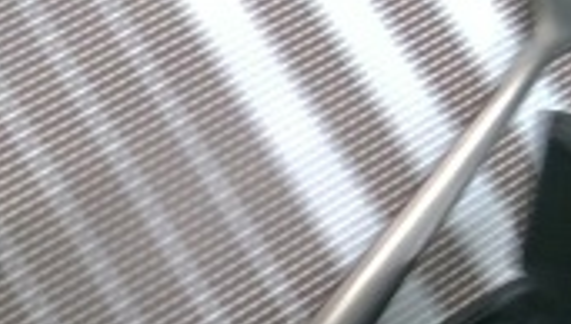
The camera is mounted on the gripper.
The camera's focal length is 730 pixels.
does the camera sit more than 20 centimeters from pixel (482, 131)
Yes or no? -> no
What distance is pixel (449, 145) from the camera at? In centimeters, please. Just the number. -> 14.2
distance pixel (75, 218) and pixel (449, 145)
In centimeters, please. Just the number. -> 7.1
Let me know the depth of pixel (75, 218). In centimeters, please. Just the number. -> 12.4
